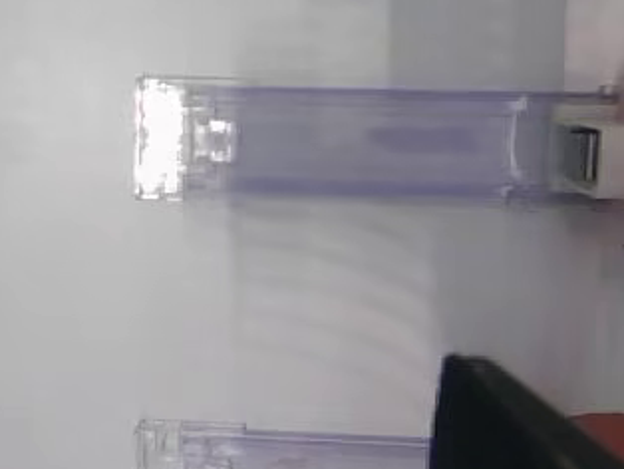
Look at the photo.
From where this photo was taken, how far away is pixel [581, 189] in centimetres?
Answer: 28.5cm
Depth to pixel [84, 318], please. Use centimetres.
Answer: 31.7cm
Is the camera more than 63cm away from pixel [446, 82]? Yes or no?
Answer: No
